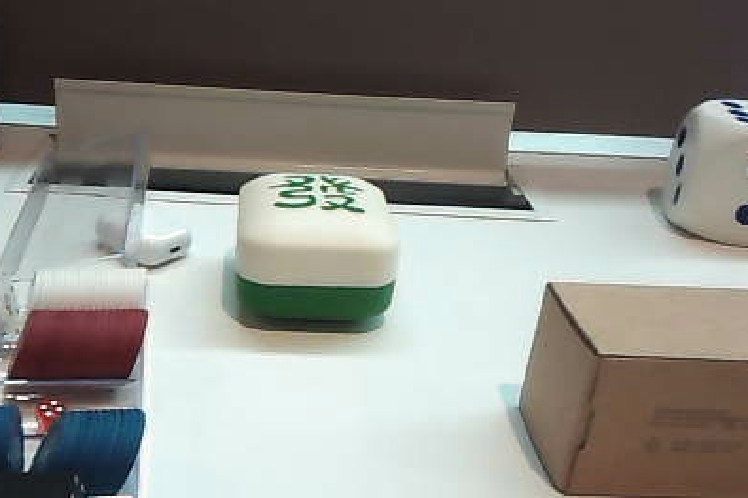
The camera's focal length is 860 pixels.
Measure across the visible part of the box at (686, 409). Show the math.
Real size ≈ 8.9 cm
Opposite edges: (684, 497), (689, 288)
Size in pixels = √((689 − 684)² + (497 − 288)²) = 209 px
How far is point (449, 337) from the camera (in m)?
0.463
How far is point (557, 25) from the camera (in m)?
0.679
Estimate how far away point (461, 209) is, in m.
0.625
